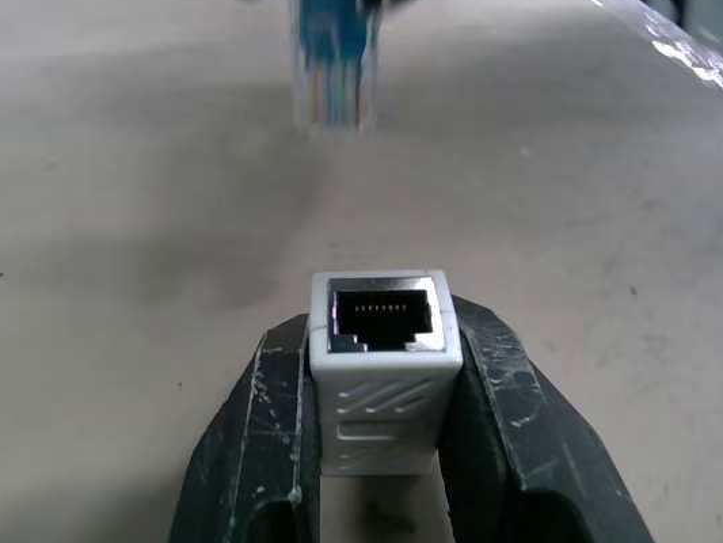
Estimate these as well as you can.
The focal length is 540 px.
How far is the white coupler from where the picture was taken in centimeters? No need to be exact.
7

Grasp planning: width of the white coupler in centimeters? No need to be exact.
2

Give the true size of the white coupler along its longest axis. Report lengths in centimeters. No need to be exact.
3

